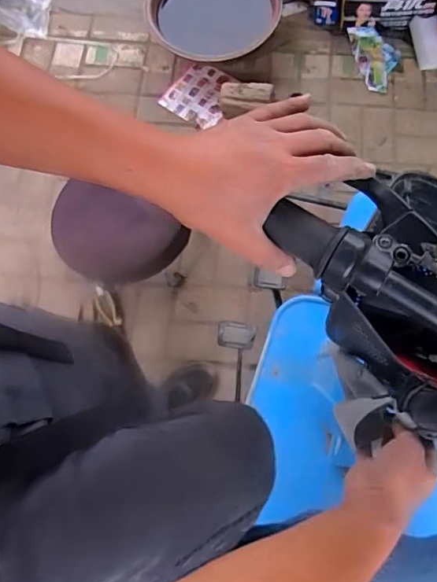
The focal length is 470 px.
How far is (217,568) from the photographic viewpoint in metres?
0.333

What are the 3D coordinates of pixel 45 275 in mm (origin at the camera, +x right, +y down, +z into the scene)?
(-460, -64, 1463)

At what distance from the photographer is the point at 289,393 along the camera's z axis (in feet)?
3.385

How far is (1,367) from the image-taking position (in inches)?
21.29

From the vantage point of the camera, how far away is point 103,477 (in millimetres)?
517

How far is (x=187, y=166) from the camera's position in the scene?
12.40 inches

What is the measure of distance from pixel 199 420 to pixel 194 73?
3.952 ft

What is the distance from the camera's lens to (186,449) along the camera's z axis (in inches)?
22.06

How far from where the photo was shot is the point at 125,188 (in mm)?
326

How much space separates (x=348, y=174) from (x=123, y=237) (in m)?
0.887

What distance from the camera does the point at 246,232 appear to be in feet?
1.066

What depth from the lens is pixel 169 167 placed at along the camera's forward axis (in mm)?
315

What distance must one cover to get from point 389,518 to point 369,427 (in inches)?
4.95

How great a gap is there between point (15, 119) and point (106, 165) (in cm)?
5.5

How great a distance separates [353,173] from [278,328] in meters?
0.753

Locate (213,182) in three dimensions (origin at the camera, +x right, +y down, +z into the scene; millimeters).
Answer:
(0, -75, 313)

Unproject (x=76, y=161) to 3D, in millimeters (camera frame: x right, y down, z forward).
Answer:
(-85, -86, 315)
